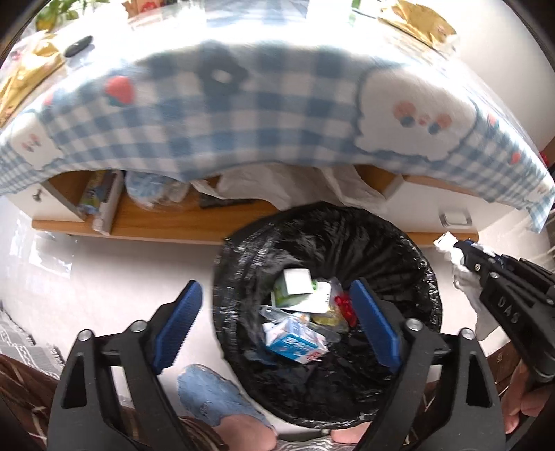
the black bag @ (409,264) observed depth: 10.1 inches
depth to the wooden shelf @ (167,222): 13.6 inches
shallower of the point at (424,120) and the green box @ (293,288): the point at (424,120)
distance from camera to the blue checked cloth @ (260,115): 4.5 inches
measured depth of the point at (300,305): 14.7 inches
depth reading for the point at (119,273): 17.7 inches
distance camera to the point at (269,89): 3.9 inches
